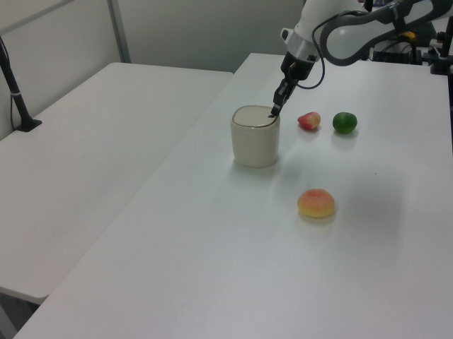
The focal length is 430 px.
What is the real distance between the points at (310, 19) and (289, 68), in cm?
13.1
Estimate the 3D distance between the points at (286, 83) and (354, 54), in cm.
22.2
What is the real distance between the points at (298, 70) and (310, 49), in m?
0.064
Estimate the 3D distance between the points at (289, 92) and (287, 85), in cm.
3.3
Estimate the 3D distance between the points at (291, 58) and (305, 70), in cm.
4.5
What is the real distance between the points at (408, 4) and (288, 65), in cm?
31.2
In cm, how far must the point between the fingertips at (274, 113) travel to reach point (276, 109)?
2.3
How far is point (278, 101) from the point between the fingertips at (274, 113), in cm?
6.1
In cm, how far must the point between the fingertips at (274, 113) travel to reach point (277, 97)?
8.6
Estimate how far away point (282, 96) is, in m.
1.083
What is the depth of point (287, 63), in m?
1.067
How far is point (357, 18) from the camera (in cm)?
88.7
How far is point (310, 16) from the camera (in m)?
0.980
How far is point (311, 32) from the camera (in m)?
0.998
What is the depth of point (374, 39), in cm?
87.6
